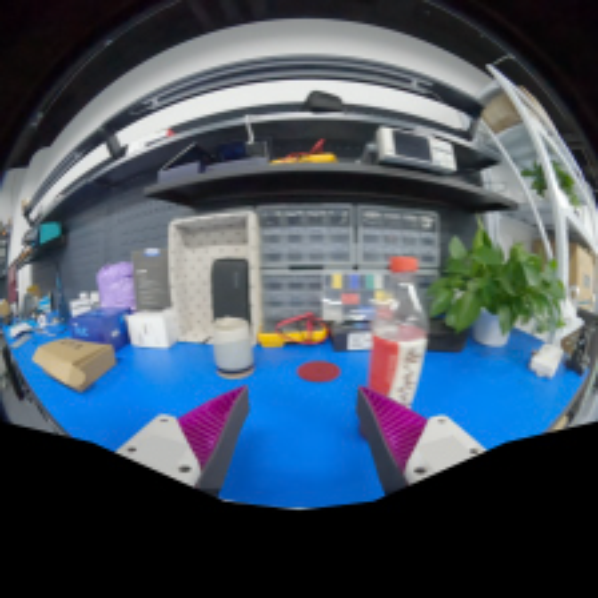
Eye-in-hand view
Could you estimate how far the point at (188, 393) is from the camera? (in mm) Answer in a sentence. The estimated depth of the point at (188, 393) from the camera is 360mm.
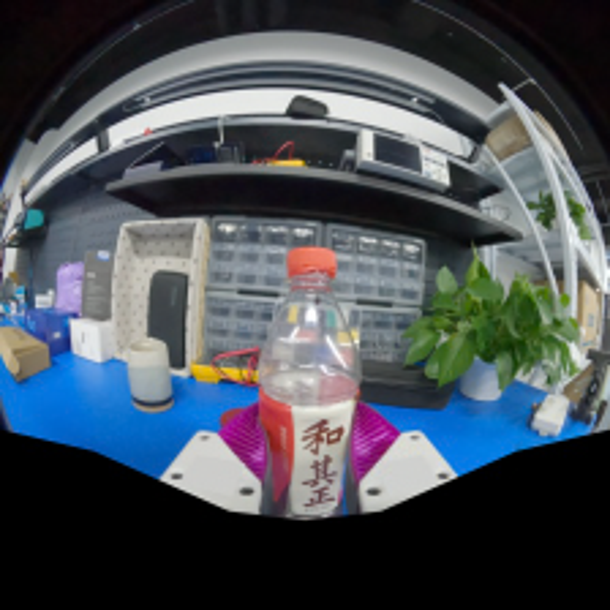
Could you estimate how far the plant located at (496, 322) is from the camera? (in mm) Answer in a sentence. The estimated depth of the plant located at (496, 322) from the camera is 361mm.
